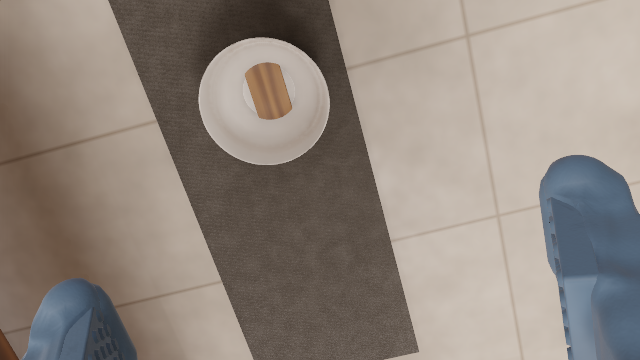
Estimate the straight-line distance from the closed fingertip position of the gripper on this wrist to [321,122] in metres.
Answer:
1.200

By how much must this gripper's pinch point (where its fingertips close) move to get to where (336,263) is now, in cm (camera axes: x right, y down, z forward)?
(4.6, 21.6, 146.0)

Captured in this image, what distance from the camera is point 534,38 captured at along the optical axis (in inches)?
53.29

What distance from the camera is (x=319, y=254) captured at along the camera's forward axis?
1.582 meters

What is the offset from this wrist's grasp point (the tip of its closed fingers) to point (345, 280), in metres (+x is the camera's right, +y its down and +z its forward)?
(0.073, 0.269, 1.482)

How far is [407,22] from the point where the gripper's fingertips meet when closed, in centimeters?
128.6

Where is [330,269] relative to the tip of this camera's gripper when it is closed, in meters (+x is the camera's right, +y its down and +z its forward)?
(0.029, 0.235, 1.467)

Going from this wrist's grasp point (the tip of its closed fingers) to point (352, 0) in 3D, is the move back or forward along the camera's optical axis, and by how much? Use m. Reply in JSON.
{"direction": "forward", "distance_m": 1.186}

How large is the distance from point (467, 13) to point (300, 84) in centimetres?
43.2

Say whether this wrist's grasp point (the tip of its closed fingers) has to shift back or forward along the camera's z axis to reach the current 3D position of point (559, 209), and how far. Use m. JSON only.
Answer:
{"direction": "back", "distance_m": 0.025}

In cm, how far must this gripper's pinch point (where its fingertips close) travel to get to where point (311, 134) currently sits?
122.4

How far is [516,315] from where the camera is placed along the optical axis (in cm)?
166.8

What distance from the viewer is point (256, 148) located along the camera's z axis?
1.387m

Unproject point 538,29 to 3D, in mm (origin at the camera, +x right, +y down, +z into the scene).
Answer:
(525, -361, 1345)

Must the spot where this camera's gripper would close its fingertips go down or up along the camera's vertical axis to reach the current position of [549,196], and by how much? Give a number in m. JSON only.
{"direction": "up", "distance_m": 0.018}

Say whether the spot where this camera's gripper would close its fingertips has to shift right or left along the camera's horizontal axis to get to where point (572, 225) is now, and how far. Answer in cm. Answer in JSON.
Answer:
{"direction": "right", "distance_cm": 4.6}

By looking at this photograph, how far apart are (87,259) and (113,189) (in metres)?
0.242

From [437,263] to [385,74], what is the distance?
0.569 m

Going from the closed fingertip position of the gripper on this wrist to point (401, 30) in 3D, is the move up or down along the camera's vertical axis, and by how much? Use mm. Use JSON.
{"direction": "up", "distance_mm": 381}

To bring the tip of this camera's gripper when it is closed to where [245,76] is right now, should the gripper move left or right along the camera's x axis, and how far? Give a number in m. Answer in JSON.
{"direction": "left", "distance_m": 0.184}
